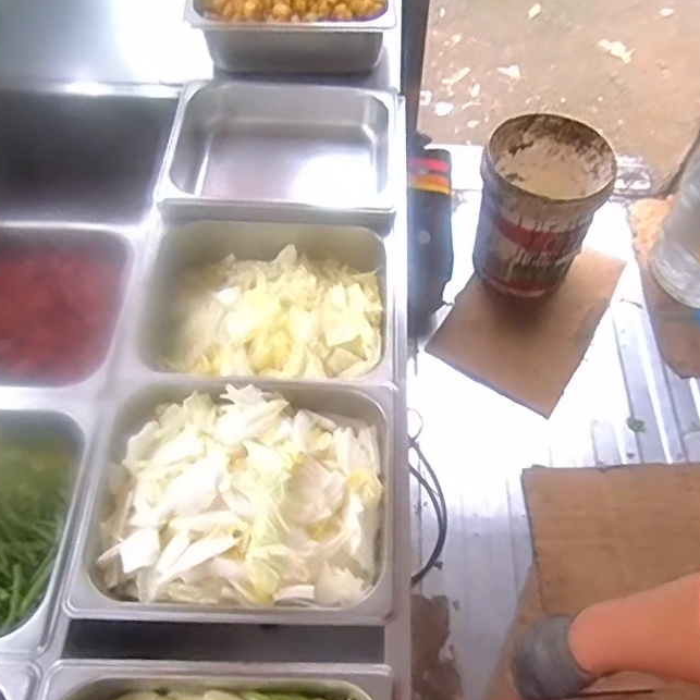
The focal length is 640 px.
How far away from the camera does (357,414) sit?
76.3 cm

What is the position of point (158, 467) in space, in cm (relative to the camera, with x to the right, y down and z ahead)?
(-20.5, 12.6, 69.9)

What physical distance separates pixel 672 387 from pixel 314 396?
44.57 inches

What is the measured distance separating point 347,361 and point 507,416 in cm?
80.1

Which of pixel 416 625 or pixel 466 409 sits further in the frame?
pixel 466 409

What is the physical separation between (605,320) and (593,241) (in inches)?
13.30

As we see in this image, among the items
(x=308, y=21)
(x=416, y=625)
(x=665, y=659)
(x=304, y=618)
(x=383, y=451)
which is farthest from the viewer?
(x=416, y=625)

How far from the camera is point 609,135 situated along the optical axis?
8.625ft

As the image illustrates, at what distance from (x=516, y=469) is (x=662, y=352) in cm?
55.4

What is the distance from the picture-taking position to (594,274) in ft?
5.598

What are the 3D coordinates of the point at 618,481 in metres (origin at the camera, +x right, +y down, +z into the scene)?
(0.612, 0.300, 1.427)

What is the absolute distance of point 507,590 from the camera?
4.288 feet

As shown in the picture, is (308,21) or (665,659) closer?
(665,659)

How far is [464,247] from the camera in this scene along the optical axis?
1.810 m

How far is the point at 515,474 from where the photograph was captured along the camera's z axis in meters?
1.433

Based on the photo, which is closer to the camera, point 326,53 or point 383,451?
point 383,451

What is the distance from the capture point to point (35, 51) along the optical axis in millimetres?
1553

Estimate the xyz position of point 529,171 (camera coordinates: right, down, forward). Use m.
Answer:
(0.470, -0.466, 1.662)

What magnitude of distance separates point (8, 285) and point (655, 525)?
4.348 ft

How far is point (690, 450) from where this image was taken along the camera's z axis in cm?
145.9

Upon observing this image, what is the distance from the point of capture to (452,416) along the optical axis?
151.0 cm

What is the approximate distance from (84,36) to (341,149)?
940 mm

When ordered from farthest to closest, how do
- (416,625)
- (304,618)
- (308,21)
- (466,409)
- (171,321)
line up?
(466,409), (416,625), (308,21), (171,321), (304,618)
